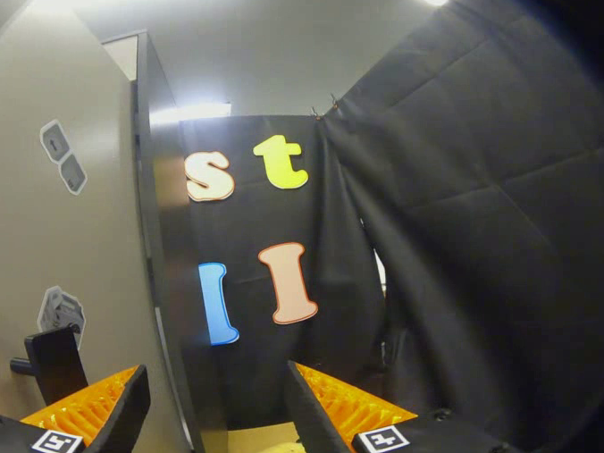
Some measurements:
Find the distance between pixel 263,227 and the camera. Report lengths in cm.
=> Somewhere near 101.0 cm.
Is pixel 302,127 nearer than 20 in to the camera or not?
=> no
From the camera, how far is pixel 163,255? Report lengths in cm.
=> Roughly 27.9 cm.
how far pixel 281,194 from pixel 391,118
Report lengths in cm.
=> Somewhere around 52.3 cm.
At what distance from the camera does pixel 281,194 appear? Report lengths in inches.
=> About 42.3 in from the camera.
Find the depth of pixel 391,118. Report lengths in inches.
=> 33.7 in from the camera.
